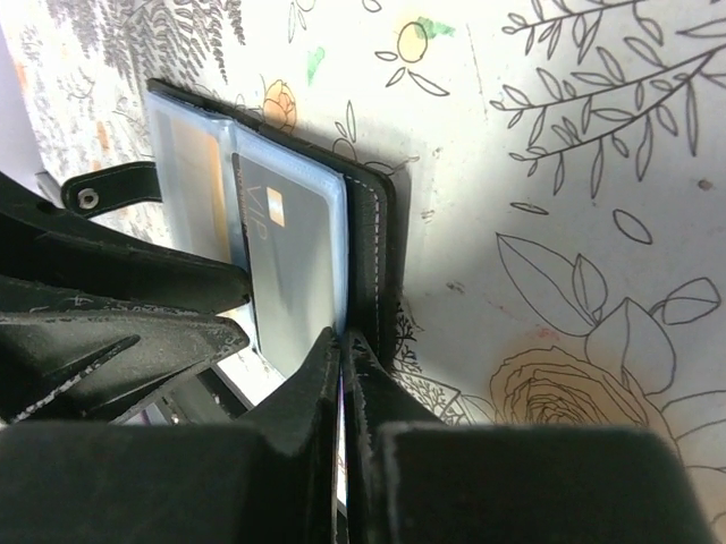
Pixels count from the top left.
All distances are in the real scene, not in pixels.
**Question:** Quick check: how far is point x=0, y=524 from point x=260, y=172?
**Answer:** approximately 13.4 centimetres

**Question:** Now determine: point x=136, y=189 or point x=293, y=28, which is farther from the camera?
**Answer:** point x=136, y=189

**Question:** If you measured straight from point x=203, y=392 to point x=136, y=189 with a ruler, what would you get?
**Answer:** approximately 14.4 centimetres

**Question:** Along the viewing direction, how far away is point x=0, y=524?
**Answer:** approximately 2.9 centimetres

**Question:** Distance from camera: which is greater, point x=234, y=177 or point x=724, y=90?
**Answer:** point x=234, y=177

**Question:** what is distance of point x=203, y=392 to the camera
**Answer:** approximately 31.7 centimetres

**Question:** Find the depth of point x=260, y=172.
**Answer:** approximately 15.3 centimetres

